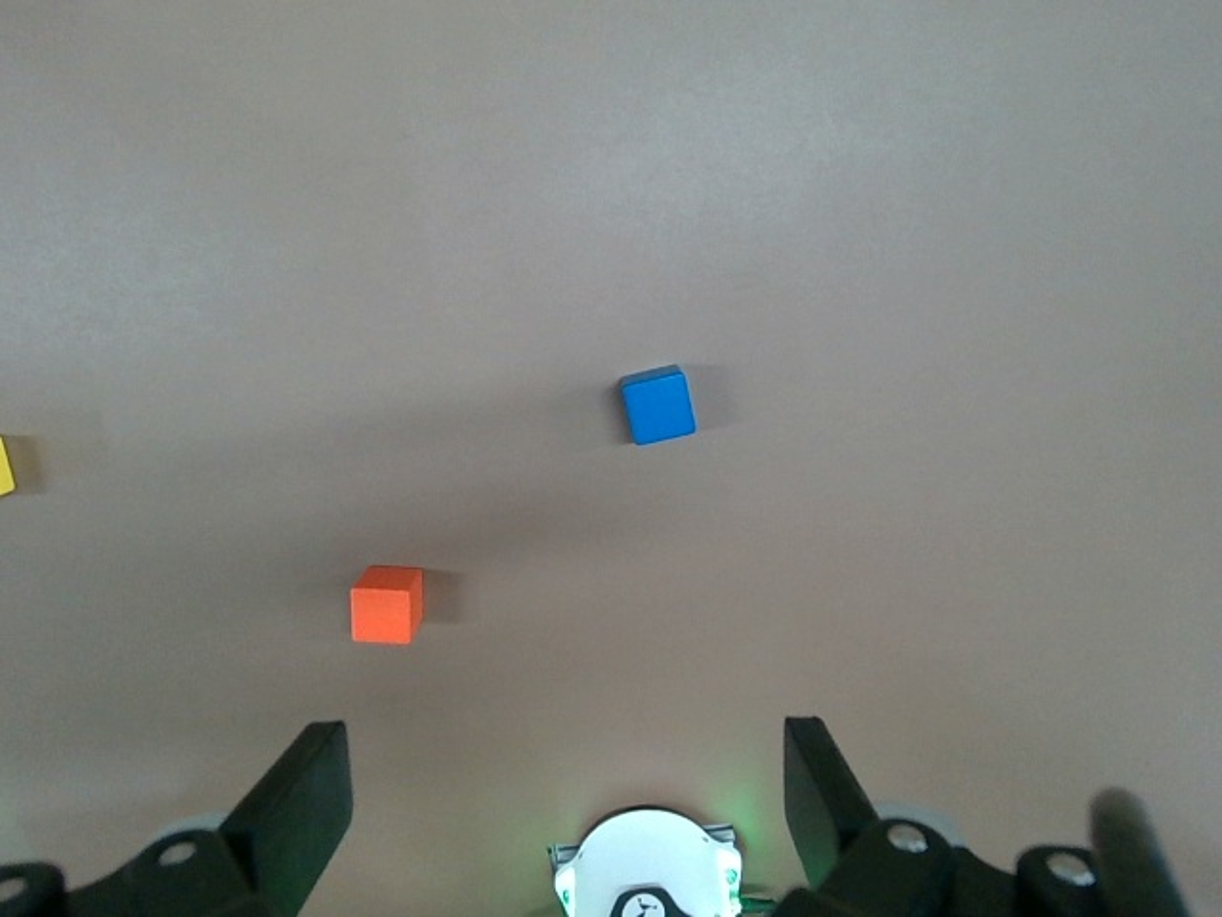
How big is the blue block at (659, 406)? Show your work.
Physical size ~ 5.6 cm
Edge pixels: (650, 370), (667, 439)
Size in the image = sqrt((667 - 650)**2 + (439 - 370)**2) = 71 px
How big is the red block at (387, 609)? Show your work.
Physical size ~ 6.6 cm
Edge pixels: (387, 566), (387, 642)
Size in the image = 642 - 566 = 76 px
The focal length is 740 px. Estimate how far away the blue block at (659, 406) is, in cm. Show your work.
Depth = focal length * physical size / size in the image = 740 * 5.6 / 71 = 58.4 cm
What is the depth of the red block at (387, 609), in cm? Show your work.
Depth = focal length * physical size / size in the image = 740 * 6.6 / 76 = 64.3 cm
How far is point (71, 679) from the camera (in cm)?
68.5
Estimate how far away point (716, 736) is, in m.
0.709
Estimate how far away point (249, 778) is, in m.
0.715
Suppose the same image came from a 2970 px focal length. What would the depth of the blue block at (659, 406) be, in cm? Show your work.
Depth = focal length * physical size / size in the image = 2970 * 5.6 / 71 = 234.3 cm
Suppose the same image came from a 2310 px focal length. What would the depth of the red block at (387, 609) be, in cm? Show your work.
Depth = focal length * physical size / size in the image = 2310 * 6.6 / 76 = 200.6 cm
